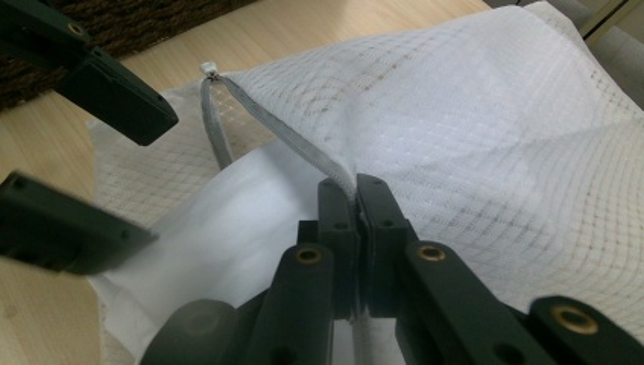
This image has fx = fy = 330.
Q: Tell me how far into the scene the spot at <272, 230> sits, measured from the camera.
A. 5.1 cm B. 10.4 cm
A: B. 10.4 cm
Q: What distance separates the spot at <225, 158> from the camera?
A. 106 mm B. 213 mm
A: B. 213 mm
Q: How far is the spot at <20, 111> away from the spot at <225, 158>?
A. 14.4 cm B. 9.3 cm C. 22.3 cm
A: A. 14.4 cm
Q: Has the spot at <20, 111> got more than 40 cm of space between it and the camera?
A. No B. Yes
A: A. No
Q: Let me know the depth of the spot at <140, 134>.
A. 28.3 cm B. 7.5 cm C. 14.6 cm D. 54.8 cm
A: C. 14.6 cm
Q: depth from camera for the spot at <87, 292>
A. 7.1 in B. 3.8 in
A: A. 7.1 in
